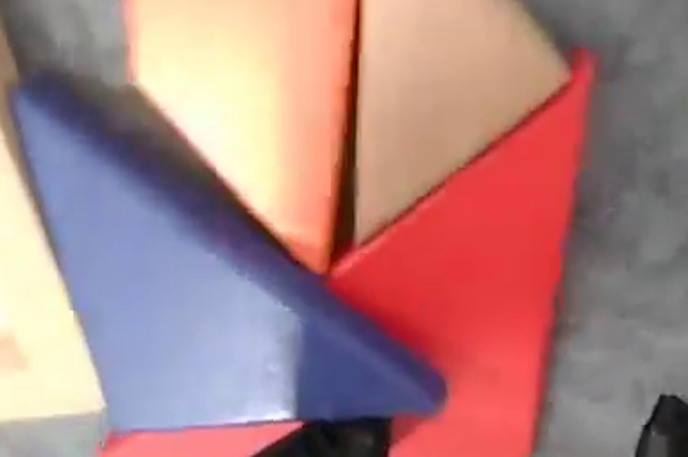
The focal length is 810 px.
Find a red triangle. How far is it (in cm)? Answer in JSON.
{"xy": [461, 277], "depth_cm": 10.9}
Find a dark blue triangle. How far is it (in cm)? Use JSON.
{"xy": [211, 331], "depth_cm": 11.0}
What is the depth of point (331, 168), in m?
0.10
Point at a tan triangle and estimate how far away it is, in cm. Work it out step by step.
Location: (458, 63)
Opposite edges: (361, 47), (559, 56)
Span in the image = sqrt((559 - 361)^2 + (56 - 47)^2) = 198 px
Real span ≈ 2.3 cm
Depth = focal length * real span / span in the image = 810 * 2.3 / 198 = 9.4 cm
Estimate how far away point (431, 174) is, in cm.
10.0
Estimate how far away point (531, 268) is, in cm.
10.8
